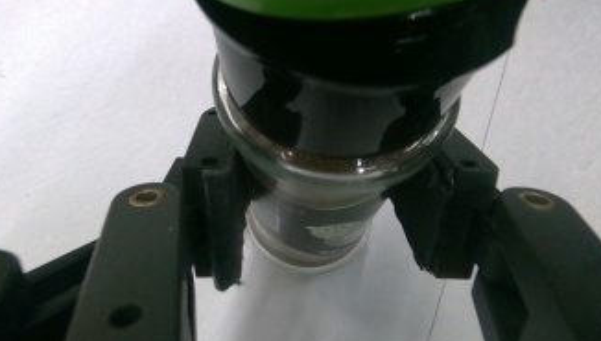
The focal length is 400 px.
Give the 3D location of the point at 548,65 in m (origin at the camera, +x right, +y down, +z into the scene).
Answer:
(0.107, -0.046, 0.174)

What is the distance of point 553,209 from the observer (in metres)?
0.063

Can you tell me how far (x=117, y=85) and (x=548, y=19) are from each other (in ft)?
0.637

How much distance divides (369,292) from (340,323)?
0.047ft

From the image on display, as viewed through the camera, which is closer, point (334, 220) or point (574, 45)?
point (334, 220)

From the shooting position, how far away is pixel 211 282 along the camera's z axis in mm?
134

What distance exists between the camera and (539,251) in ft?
0.179

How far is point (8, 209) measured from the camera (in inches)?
5.55

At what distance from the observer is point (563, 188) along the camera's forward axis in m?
0.151

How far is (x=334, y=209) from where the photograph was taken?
75mm

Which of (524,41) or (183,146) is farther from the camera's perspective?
(524,41)

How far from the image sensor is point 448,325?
0.429ft

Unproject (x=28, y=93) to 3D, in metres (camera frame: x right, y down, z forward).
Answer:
(-0.111, -0.032, 0.160)

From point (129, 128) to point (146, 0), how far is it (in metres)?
0.066

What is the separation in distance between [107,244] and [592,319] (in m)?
0.060

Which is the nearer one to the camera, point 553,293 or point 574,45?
point 553,293

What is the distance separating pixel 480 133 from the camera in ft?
0.524
